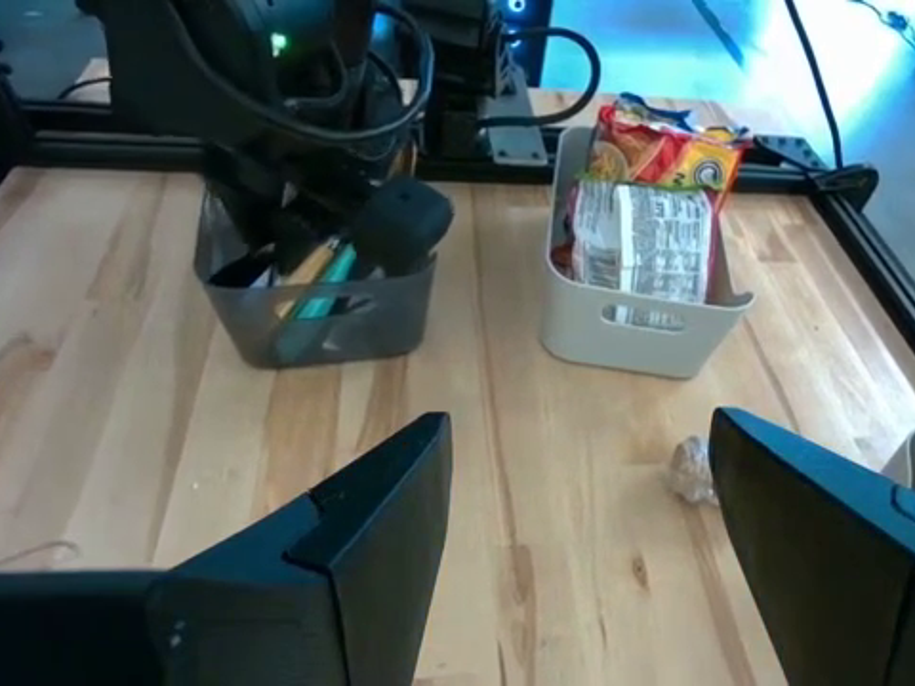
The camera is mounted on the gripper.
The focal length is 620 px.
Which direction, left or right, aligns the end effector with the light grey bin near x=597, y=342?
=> right
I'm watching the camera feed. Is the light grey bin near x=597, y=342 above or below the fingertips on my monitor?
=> above
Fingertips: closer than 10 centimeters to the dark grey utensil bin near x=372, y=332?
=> no
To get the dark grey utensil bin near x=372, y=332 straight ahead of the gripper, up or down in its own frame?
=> down
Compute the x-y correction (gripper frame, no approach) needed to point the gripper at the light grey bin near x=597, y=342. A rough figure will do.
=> right by 3 centimeters, down by 10 centimeters
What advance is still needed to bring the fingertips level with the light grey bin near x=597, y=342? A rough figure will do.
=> about 30 centimeters
